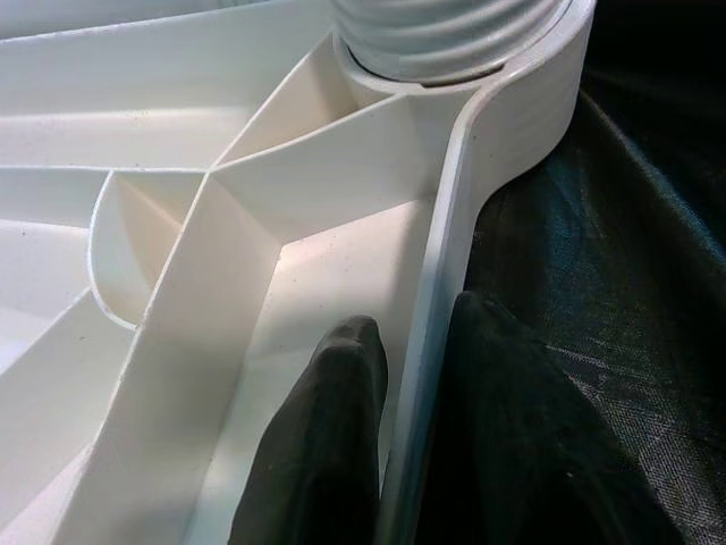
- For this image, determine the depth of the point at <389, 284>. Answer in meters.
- 0.133 meters.
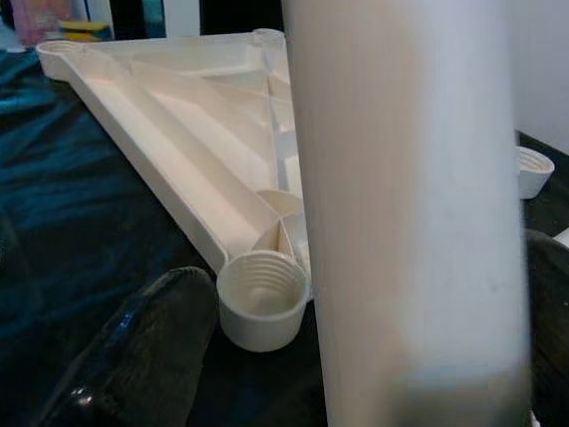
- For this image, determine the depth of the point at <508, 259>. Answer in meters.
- 0.064 meters.
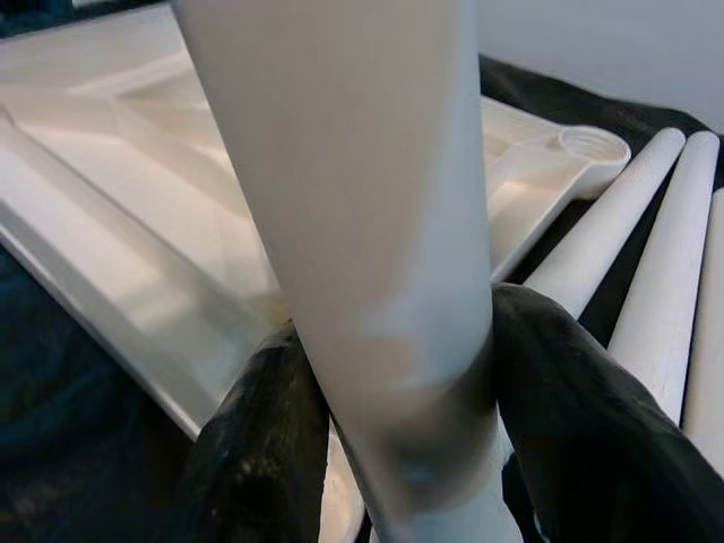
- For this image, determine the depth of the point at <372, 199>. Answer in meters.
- 0.058 meters.
